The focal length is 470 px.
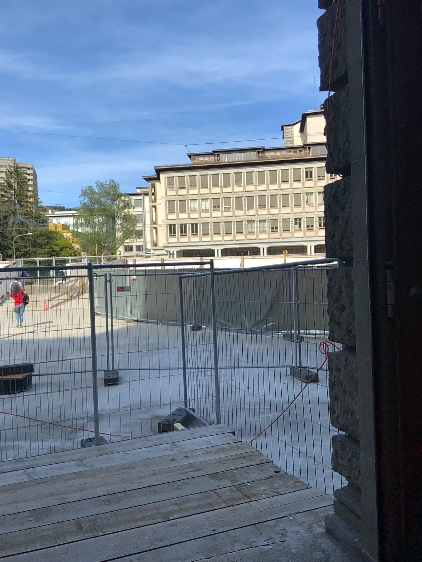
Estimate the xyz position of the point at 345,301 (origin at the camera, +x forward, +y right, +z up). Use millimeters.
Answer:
(2691, 774, -149)

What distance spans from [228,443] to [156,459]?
28.3 inches

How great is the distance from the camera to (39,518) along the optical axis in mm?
3123

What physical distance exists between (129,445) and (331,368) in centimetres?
251

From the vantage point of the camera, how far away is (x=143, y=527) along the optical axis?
2965mm

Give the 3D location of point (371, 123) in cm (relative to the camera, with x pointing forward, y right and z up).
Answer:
(199, 68, 64)

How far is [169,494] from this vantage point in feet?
11.1

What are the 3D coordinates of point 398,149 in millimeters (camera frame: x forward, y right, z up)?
(1897, 759, 508)

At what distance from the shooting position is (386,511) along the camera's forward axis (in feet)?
6.47

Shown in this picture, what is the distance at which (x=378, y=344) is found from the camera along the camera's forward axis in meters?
2.00

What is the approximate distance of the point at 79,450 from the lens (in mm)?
4438

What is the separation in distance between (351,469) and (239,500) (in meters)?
1.00

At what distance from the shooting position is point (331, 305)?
9.36 ft

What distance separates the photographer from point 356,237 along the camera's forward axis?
2447 millimetres

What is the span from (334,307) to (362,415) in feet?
2.14

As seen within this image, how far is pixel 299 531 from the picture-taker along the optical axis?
2.85 metres

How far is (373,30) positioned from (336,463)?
2352mm
